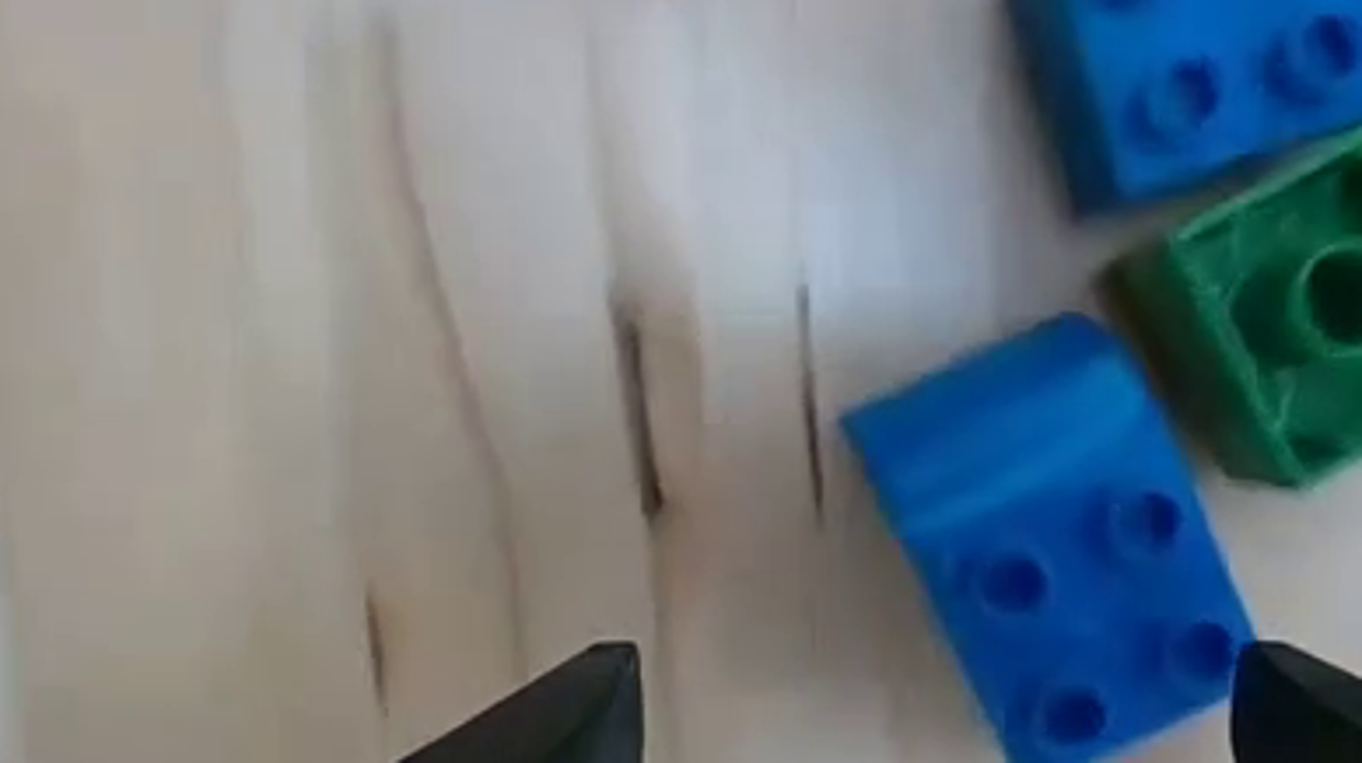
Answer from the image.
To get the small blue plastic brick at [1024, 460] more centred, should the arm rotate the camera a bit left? no
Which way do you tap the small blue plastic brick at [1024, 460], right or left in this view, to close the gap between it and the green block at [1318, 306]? right
